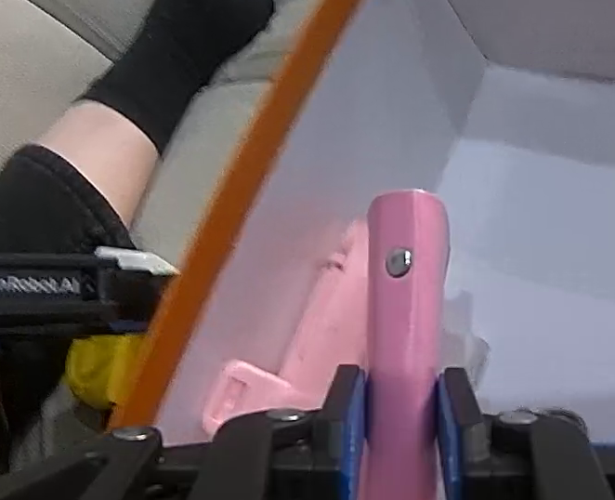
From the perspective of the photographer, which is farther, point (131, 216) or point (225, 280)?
point (131, 216)

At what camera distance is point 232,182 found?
221mm

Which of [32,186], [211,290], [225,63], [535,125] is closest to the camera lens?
[211,290]

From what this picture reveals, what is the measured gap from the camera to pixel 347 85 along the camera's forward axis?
0.811 ft

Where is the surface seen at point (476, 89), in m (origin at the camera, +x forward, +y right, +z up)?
(0.312, 0.079, 0.076)

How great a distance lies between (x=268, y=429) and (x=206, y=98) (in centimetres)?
39.3

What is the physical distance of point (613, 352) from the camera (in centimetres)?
23.1

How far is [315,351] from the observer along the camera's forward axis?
237mm

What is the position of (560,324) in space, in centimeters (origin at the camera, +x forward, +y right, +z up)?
(24.7, 9.5, -2.9)

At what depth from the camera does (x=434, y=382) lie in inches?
4.96

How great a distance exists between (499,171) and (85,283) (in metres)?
0.18

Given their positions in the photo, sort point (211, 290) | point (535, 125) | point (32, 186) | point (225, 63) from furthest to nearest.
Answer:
point (225, 63), point (32, 186), point (535, 125), point (211, 290)

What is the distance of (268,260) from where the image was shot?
0.779 ft

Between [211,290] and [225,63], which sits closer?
[211,290]

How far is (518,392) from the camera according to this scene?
0.24m

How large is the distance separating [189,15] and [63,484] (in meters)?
0.44

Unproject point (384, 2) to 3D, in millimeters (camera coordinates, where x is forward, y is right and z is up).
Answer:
(250, 28, 95)

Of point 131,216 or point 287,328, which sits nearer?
point 287,328

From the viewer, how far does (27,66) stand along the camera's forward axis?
46.9 cm

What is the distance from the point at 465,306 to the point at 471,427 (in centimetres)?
17.7

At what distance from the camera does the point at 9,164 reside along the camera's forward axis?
1.316 ft

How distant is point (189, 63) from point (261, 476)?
0.43 meters

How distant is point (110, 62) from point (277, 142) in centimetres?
32.8
